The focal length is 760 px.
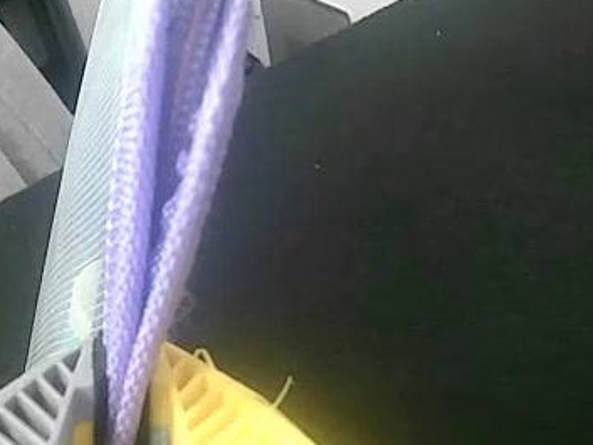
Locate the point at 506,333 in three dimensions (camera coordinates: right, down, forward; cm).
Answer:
(7.4, 4.0, 28.5)

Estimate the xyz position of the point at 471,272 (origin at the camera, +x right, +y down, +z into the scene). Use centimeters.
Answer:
(6.5, 1.9, 30.1)

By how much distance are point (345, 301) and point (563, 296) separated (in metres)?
0.08

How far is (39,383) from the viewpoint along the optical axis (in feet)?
0.35

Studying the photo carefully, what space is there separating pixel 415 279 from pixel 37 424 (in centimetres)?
21.9

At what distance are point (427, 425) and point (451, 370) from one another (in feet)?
0.08

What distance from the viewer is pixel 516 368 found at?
27.6cm

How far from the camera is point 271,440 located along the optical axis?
105mm

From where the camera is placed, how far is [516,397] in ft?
0.88

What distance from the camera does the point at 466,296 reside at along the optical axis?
0.30 m

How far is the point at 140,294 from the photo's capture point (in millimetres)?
116

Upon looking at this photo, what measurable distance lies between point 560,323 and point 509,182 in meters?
0.06

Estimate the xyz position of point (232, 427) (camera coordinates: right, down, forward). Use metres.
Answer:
(-0.009, 0.029, 0.107)

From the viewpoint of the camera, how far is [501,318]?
0.29 metres

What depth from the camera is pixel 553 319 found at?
0.936ft

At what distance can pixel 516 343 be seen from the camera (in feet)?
0.92

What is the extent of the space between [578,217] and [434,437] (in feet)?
0.34
